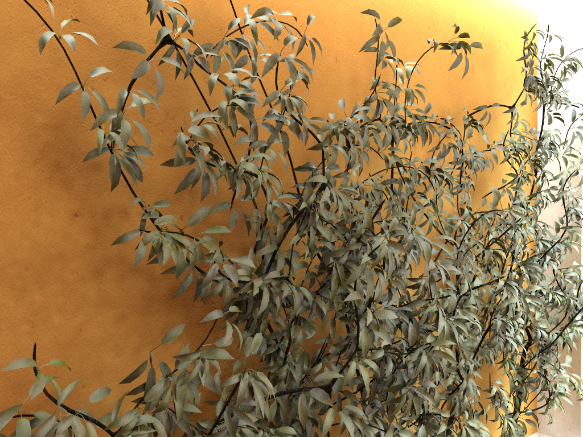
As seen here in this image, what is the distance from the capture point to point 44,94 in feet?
4.38

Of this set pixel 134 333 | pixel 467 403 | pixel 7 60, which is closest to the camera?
pixel 7 60

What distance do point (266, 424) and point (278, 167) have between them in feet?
3.03

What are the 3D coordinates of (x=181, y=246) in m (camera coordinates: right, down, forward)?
(-0.27, 0.07, 1.24)

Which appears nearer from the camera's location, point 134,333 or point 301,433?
point 134,333

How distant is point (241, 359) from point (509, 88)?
2144mm

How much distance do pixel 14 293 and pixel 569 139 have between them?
2883mm

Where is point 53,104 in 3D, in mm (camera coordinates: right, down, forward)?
(-637, -304, 1351)

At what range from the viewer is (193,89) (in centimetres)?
161

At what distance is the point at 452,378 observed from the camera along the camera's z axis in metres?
2.07

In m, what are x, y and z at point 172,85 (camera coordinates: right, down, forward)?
(-0.37, -0.41, 1.56)

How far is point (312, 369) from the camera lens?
5.11ft

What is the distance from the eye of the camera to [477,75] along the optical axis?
2627 millimetres

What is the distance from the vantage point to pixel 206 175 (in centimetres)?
132

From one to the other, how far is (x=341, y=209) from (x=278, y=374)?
1.77 feet

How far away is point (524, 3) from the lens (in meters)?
2.92

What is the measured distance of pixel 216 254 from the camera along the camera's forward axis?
1342 millimetres

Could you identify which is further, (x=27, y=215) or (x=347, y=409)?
(x=347, y=409)

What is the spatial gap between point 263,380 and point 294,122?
75 centimetres

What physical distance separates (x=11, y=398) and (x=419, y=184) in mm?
1611

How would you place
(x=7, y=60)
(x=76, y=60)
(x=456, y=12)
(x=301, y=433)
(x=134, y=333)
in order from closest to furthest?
(x=7, y=60), (x=76, y=60), (x=134, y=333), (x=301, y=433), (x=456, y=12)

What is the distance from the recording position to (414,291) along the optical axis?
2322 millimetres

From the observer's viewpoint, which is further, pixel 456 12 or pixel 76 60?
pixel 456 12
